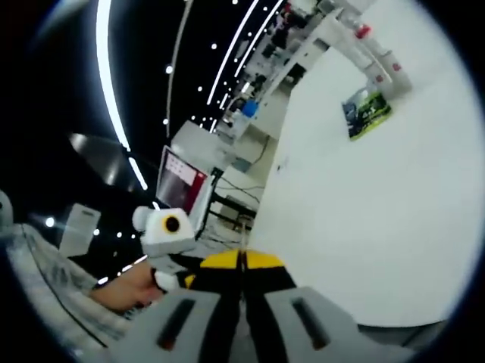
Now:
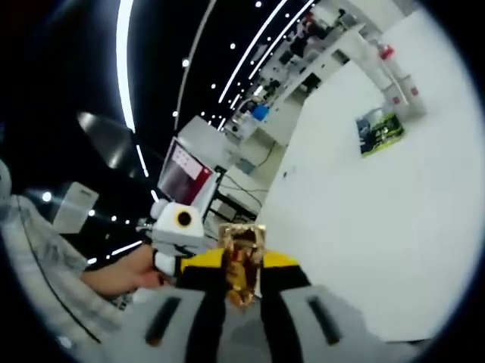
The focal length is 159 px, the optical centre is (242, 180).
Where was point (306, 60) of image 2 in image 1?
[289, 51]
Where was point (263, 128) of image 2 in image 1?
[254, 124]
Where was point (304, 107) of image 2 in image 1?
[291, 98]
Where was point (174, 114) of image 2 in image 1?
[165, 122]
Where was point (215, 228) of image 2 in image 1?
[220, 230]
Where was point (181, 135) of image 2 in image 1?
[174, 142]
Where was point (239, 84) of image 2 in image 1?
[225, 83]
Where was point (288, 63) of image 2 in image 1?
[271, 56]
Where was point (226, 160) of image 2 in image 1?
[221, 161]
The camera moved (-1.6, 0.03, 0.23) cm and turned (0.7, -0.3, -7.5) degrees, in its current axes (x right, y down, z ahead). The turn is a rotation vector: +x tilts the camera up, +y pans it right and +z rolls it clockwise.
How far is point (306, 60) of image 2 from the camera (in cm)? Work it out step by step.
In image 1: (289, 51)
Lens distortion: too large to triangulate
Depth by eye ≈ 233.7 cm
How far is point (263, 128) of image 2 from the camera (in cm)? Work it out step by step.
In image 1: (254, 124)
Lens distortion: small
With the camera's turn undone = (254, 124) rotated by (-0.7, 0.3, 7.5) degrees = (262, 128)
Shift in x = 262 − 263 = -1 px, too small to triangulate
Depth by eye ≈ 295.8 cm
